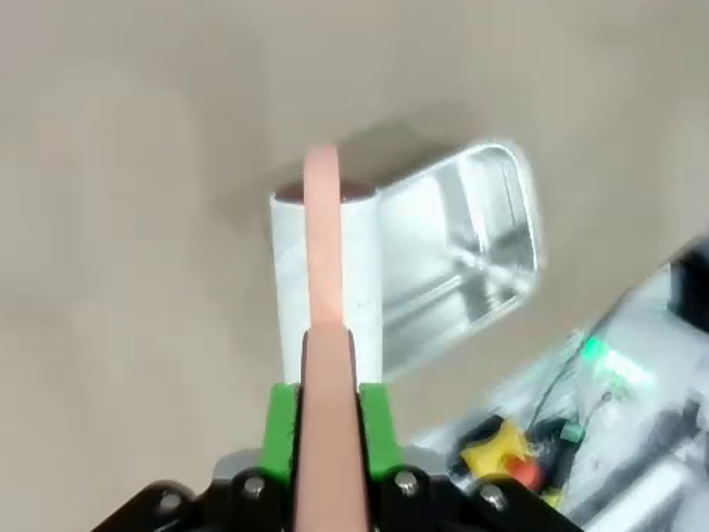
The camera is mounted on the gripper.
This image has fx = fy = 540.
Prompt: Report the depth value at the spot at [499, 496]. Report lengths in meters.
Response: 0.101 m

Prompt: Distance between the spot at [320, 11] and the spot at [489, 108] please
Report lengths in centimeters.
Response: 15.7 cm

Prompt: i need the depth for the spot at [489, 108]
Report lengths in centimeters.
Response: 41.4 cm

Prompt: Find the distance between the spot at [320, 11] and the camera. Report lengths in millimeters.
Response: 338 mm

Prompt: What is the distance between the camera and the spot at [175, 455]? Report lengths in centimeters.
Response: 38.3 cm

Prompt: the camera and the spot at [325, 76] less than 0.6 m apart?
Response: yes

